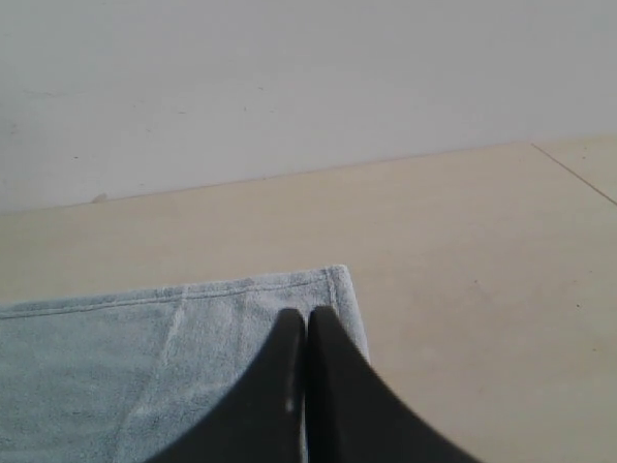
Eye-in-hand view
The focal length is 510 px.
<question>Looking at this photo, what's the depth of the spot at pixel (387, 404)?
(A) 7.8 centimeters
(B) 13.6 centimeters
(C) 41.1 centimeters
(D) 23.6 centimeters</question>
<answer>(A)</answer>
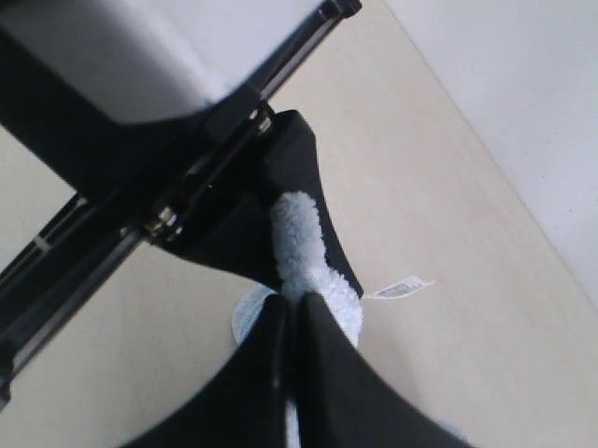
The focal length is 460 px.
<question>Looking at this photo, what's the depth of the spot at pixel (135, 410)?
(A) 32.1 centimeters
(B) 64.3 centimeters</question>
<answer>(A)</answer>
